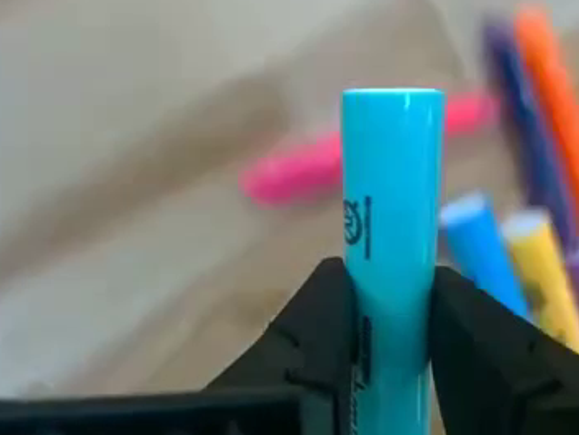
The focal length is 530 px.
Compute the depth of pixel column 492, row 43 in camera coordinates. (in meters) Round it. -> 0.17
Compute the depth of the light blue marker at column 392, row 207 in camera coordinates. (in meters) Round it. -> 0.09
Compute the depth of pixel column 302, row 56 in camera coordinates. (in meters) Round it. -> 0.16
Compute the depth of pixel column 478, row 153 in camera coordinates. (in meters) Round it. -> 0.18
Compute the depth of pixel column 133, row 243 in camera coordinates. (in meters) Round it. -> 0.17
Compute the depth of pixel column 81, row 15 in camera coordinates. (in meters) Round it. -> 0.15
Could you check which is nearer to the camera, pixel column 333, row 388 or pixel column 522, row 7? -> pixel column 333, row 388
